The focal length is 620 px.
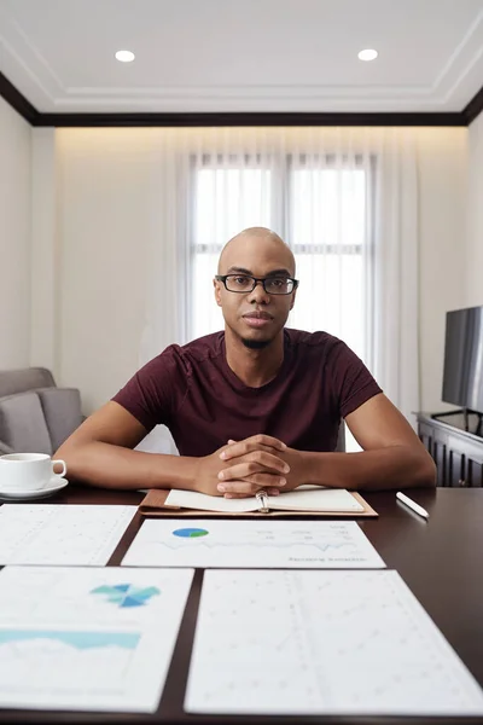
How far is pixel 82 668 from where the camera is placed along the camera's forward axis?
0.51m

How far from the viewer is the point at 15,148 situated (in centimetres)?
420

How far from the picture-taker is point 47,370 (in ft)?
14.5

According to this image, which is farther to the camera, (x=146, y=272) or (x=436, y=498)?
(x=146, y=272)

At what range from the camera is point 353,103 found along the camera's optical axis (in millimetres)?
4242

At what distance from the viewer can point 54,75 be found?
154 inches

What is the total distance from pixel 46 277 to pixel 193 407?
3291 millimetres

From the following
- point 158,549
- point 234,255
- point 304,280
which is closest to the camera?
point 158,549

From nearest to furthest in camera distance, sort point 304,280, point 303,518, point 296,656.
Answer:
point 296,656 → point 303,518 → point 304,280

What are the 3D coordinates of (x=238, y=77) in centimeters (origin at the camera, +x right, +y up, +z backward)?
(-2, 179, -393)

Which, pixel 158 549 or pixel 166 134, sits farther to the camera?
pixel 166 134

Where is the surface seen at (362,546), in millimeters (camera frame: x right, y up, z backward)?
(166, -251, -849)

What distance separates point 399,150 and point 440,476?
7.79 feet

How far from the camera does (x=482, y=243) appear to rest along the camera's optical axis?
13.7 feet

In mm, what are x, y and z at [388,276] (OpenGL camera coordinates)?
(1064, 626, -4516)

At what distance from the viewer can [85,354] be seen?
464cm

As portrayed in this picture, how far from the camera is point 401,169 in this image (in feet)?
14.8

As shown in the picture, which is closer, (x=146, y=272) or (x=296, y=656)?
(x=296, y=656)

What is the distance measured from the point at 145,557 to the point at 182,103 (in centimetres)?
400

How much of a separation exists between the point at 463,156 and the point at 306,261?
1.39 metres

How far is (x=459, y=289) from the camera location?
457 cm

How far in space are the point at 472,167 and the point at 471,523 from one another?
3.93 meters

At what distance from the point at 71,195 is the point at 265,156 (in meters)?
1.46
